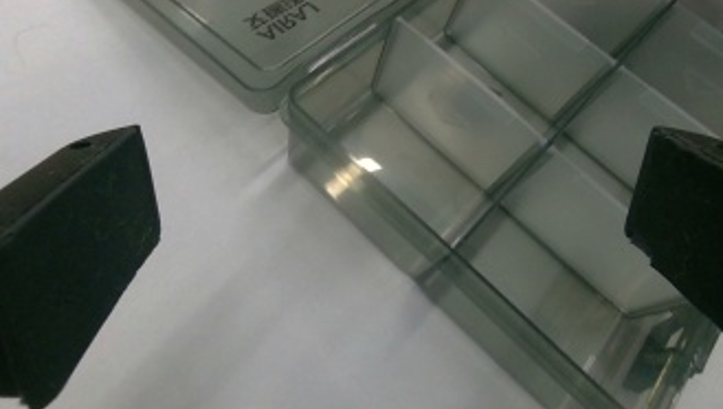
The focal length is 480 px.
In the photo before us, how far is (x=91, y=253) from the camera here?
0.071m

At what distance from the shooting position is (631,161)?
0.185 meters

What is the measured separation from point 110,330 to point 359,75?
0.121 meters

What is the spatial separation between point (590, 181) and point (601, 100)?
0.051 meters

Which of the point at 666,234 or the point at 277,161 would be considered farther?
the point at 277,161

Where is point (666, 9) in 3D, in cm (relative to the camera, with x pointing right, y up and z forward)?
(11.8, 7.5, 18.0)

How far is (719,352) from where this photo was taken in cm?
17.5

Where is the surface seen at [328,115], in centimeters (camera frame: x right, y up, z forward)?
(-1.3, 3.4, 18.1)

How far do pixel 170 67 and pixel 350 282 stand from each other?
0.349ft

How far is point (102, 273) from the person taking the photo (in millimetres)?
74

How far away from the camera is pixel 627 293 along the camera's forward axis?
0.534 ft

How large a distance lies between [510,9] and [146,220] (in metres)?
0.152

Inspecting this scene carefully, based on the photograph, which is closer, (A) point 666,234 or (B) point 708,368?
(A) point 666,234

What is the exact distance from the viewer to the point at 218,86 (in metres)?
0.180

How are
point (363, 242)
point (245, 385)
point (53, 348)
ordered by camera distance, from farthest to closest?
point (363, 242) → point (245, 385) → point (53, 348)

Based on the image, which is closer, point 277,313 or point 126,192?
point 126,192

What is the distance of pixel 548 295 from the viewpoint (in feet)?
0.560

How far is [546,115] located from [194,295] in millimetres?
153

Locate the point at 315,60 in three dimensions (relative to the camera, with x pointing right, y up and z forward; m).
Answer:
(-0.014, 0.044, 0.143)

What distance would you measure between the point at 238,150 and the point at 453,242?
0.084 m

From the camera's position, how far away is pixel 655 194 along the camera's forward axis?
8.4 centimetres

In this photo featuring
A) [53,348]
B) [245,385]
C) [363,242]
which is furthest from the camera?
[363,242]

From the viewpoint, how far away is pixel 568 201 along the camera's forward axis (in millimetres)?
153
